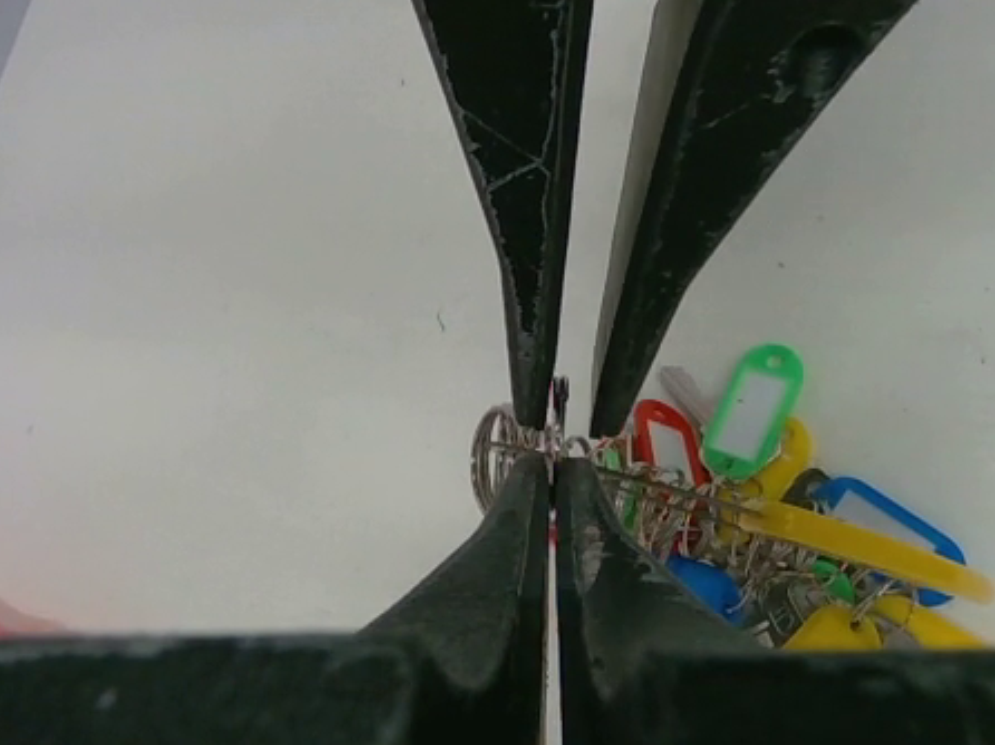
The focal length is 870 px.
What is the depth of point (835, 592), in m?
0.251
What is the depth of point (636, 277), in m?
0.116
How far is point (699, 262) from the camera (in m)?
0.114
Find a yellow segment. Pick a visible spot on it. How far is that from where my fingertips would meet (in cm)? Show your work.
Where the fingertips would meet: at (552, 474), depth ≈ 14.9 cm
Yellow segment: at (808, 529), depth ≈ 24.0 cm
Forward = object depth - fingertip depth = 24.0 - 14.9 = 9.1 cm
Right of the fingertips ≈ 6.9 cm
Down from the fingertips ≈ 2.7 cm
Straight-line distance = √(forward² + right² + down²) = √(9.1² + 6.9² + 2.7²) = 11.7 cm
